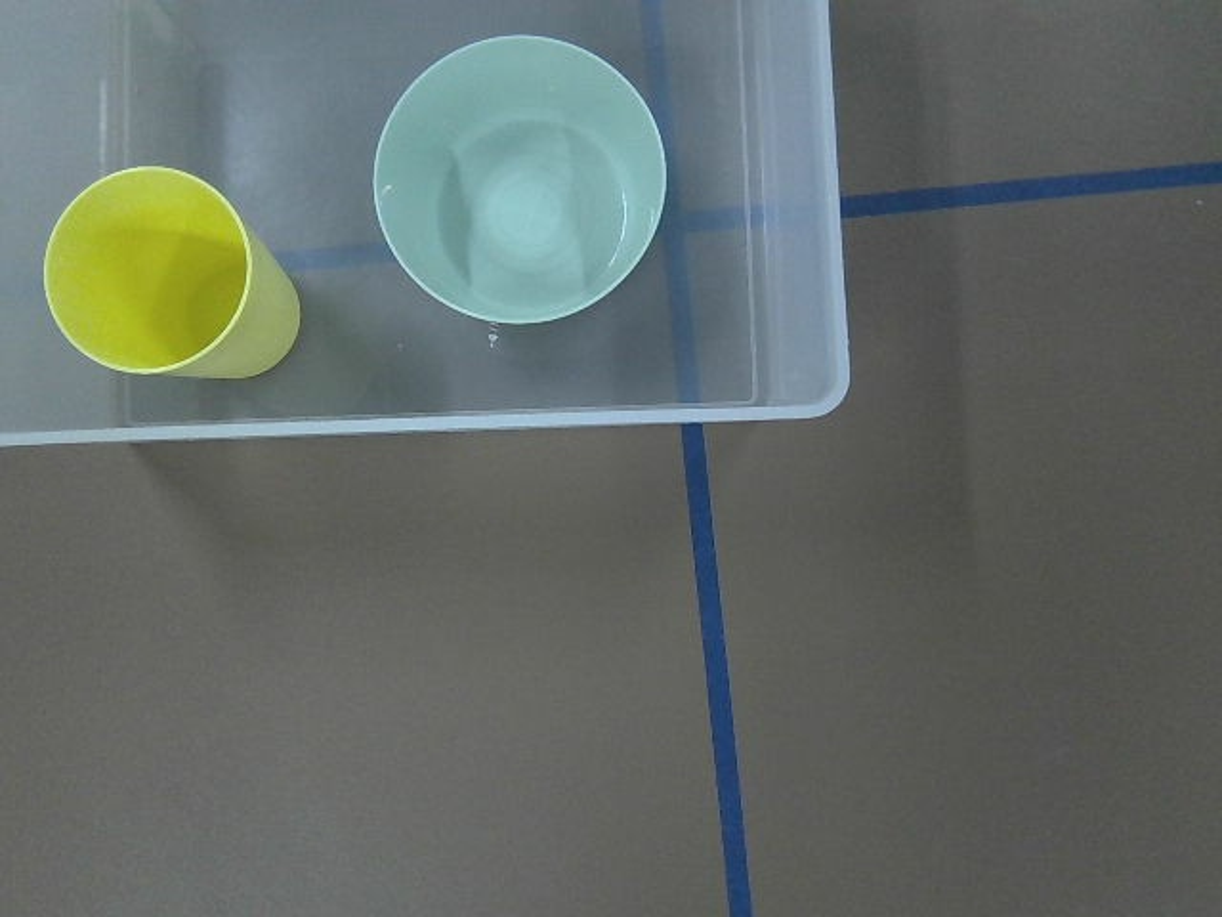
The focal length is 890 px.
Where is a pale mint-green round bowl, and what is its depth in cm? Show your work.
Location: (520, 176)
Opposite edges: (373, 179), (665, 179)
Span in pixels = 665 - 373 = 292 px
Actual span: about 12.2 cm
Depth = focal length * actual span / span in pixels = 890 * 12.2 / 292 = 37.2 cm
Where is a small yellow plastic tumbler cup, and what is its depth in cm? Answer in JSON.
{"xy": [168, 277], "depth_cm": 38.5}
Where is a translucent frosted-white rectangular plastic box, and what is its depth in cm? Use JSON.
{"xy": [793, 287], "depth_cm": 36.1}
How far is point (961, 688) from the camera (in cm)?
39.7
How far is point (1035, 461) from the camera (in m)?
0.40
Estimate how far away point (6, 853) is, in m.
0.40
